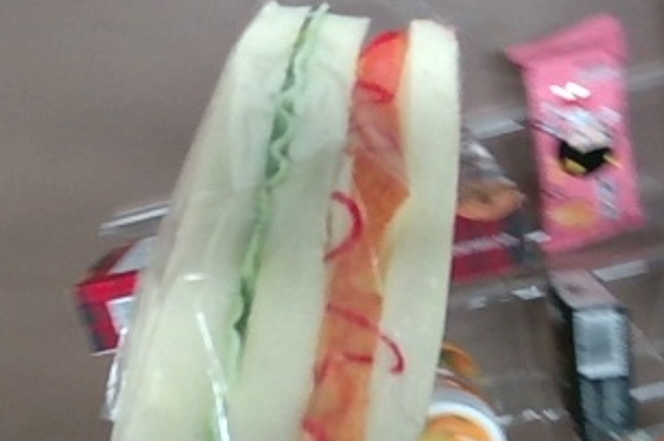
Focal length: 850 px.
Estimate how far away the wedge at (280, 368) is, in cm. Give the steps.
Real size ≈ 4.9 cm
Edge pixels: (124, 351), (430, 385)
Size in pixels = sqrt((430 - 124)^2 + (385 - 351)^2) = 308 px
Depth = focal length * real size / size in pixels = 850 * 4.9 / 308 = 13.5 cm
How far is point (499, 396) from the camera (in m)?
0.534
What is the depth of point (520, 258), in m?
0.426
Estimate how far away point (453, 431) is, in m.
0.383
